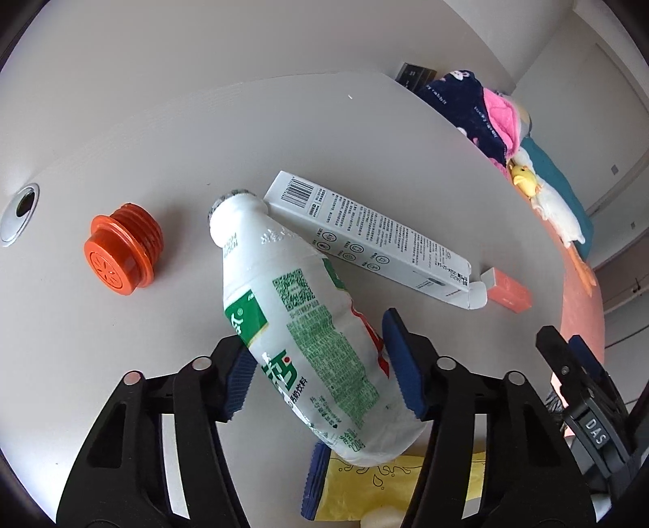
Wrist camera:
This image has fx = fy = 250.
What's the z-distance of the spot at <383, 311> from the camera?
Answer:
14.9 centimeters
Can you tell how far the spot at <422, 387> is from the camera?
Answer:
6.8 centimeters
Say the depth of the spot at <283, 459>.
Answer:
9.4 centimeters
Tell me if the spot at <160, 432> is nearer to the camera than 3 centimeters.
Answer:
no
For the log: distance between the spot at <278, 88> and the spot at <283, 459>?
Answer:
32.9 centimeters
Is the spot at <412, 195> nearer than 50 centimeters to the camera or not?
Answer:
yes
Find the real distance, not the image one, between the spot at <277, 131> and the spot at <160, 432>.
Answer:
22.2 centimeters
